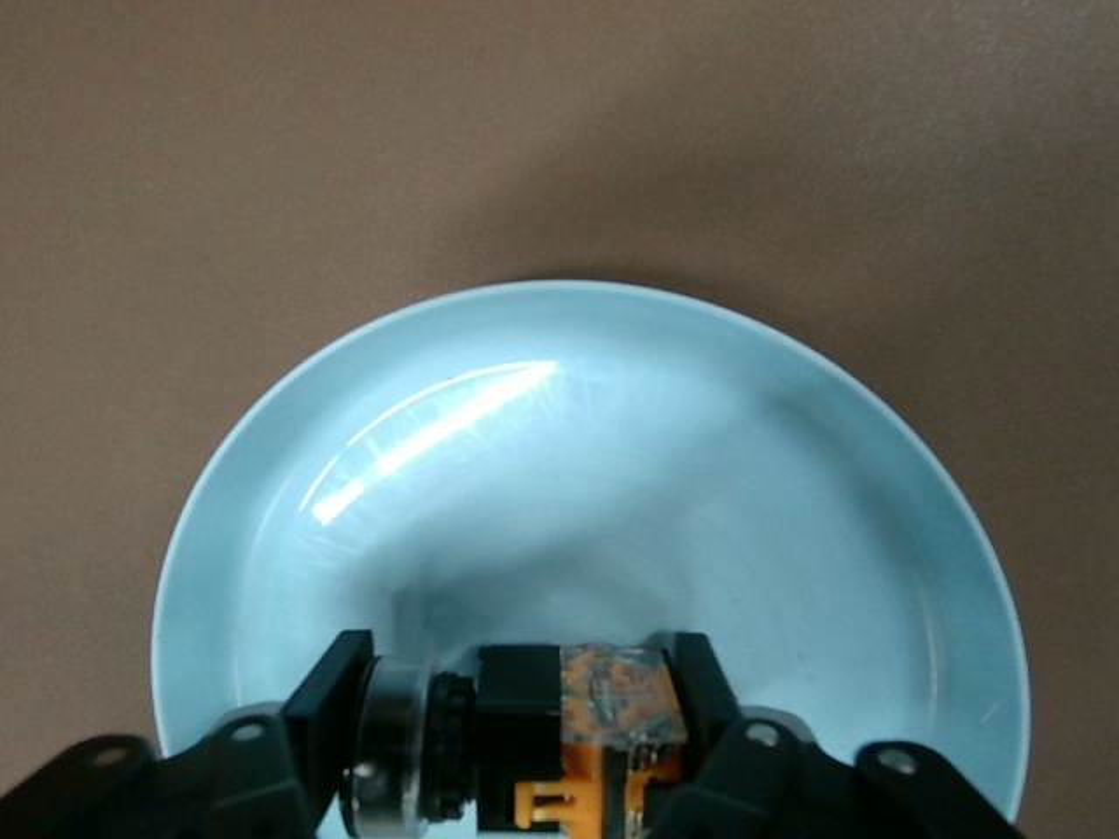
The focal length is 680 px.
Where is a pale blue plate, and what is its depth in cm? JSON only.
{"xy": [577, 439], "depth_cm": 14.5}
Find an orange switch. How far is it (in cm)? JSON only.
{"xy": [588, 726], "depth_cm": 12.6}
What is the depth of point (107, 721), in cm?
17.8
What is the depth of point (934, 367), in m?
0.143
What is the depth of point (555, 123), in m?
0.143
